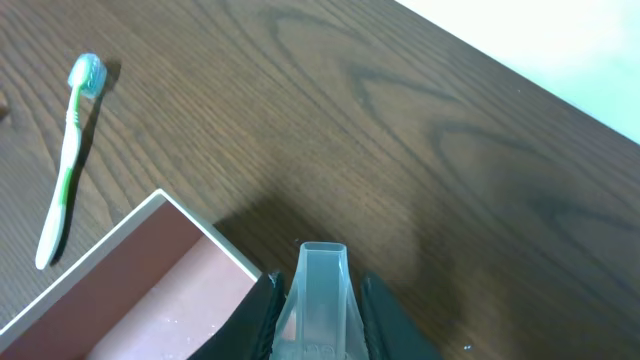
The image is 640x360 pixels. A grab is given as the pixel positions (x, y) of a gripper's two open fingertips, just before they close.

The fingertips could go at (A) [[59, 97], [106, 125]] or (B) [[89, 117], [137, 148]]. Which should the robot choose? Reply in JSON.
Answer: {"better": "A", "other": "finger_hits_object"}

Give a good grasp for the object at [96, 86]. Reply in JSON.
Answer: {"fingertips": [[54, 154], [94, 154]]}

